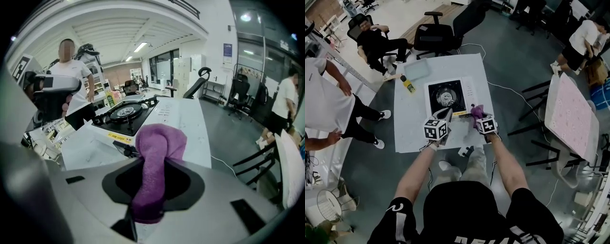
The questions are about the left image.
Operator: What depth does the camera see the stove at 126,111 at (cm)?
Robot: Around 28.5 centimetres.
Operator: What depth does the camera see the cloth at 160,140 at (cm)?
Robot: About 9.7 centimetres from the camera.
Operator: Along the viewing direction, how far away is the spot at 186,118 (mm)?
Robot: 325 millimetres or so.
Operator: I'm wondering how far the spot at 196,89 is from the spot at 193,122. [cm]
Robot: Estimated: 70.4 centimetres.
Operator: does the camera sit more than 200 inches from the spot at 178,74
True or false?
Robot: False
